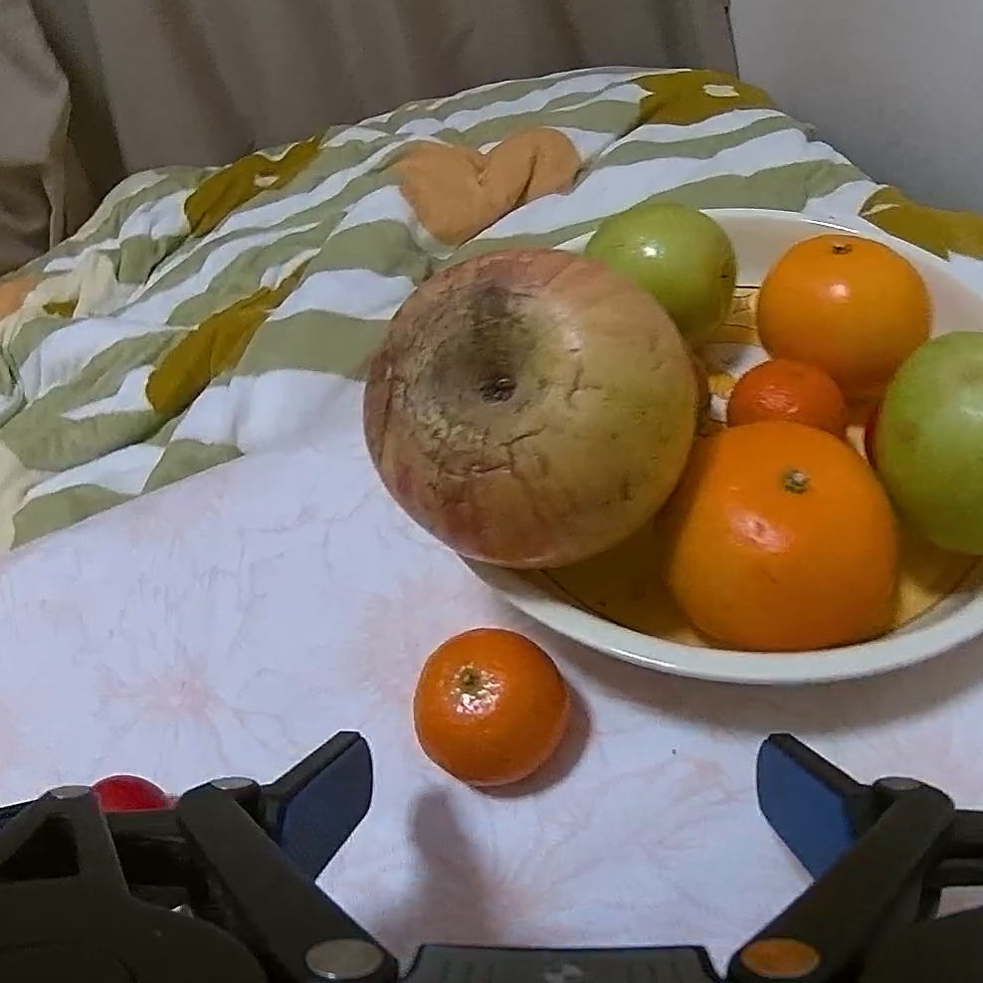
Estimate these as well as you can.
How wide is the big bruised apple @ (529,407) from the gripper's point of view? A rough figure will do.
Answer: About 7 centimeters.
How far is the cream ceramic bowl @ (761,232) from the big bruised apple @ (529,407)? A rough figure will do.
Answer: About 17 centimeters.
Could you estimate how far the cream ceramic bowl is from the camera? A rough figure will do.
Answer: About 26 centimeters.
